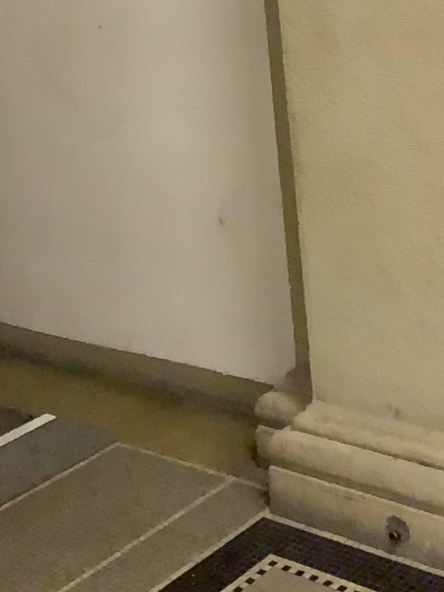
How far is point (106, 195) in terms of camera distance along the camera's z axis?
3.60 metres

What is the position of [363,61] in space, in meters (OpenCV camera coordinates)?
(0.31, -0.50, 2.41)

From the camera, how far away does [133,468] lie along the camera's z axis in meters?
3.22

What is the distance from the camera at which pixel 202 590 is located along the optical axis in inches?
102

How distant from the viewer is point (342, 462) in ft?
8.92

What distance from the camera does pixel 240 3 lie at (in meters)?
3.04

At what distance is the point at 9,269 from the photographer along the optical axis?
4.06 metres

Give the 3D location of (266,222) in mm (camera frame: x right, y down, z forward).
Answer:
(126, -207, 3181)

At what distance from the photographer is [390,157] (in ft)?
8.00

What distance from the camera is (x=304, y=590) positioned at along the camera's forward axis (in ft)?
8.40

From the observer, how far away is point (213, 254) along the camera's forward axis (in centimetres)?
336
